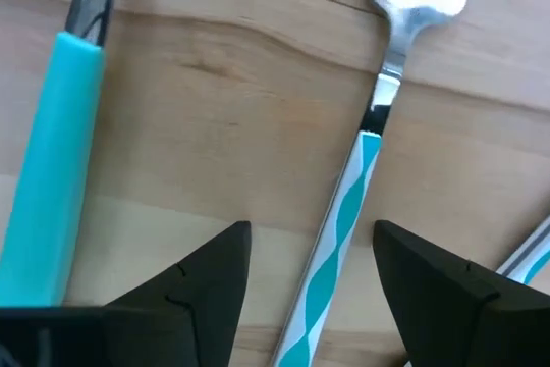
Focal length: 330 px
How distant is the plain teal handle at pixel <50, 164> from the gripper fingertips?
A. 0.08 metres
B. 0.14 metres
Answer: A. 0.08 metres
